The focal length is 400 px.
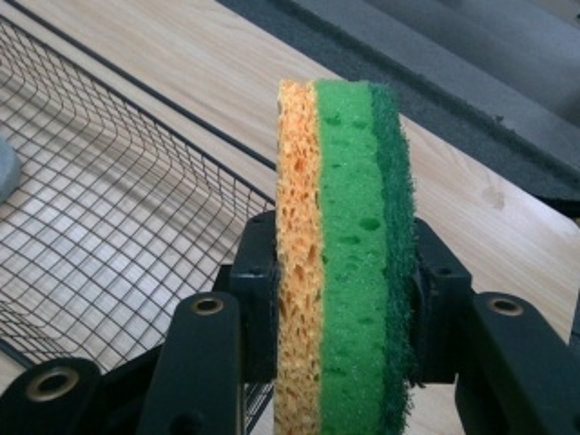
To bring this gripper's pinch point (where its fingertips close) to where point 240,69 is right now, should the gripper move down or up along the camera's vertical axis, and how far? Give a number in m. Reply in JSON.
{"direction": "up", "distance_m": 0.150}

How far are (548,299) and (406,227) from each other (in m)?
0.340

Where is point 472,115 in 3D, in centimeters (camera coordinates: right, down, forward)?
(58.8, -33.1, 125.0)

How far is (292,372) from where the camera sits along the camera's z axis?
2.87 inches

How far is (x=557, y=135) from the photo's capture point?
4.208 ft

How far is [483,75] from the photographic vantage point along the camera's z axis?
1.345 meters

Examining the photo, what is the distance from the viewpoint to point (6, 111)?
32.0 centimetres

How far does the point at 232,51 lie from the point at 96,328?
28.1 centimetres

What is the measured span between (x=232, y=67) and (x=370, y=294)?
1.176 feet

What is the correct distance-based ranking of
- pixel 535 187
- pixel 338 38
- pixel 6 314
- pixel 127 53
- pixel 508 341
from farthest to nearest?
pixel 338 38 > pixel 535 187 > pixel 127 53 > pixel 6 314 > pixel 508 341

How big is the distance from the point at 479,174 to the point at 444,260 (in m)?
0.349

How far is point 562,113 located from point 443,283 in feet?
5.274

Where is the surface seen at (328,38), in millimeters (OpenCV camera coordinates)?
(129, -585, 1283)

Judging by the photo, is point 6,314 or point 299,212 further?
point 6,314

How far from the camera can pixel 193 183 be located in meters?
0.323

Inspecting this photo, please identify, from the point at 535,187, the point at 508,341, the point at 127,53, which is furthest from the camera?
the point at 535,187

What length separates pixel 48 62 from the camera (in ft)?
1.126

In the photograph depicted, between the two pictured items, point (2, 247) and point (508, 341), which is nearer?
point (508, 341)

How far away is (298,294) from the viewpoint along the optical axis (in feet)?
0.242

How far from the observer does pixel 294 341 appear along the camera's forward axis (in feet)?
0.240

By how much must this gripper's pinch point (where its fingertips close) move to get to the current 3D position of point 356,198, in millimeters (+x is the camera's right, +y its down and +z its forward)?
(1, -10, -39)

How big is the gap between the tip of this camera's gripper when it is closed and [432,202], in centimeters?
27.6

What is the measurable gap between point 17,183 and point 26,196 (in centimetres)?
1.1

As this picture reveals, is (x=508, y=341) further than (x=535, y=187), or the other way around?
(x=535, y=187)

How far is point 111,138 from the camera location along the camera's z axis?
1.072 ft

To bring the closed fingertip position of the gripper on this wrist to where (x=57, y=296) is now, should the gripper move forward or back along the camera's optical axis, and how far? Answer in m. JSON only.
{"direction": "forward", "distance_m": 0.156}

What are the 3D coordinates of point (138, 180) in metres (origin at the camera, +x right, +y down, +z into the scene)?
(-0.119, -0.029, 0.314)
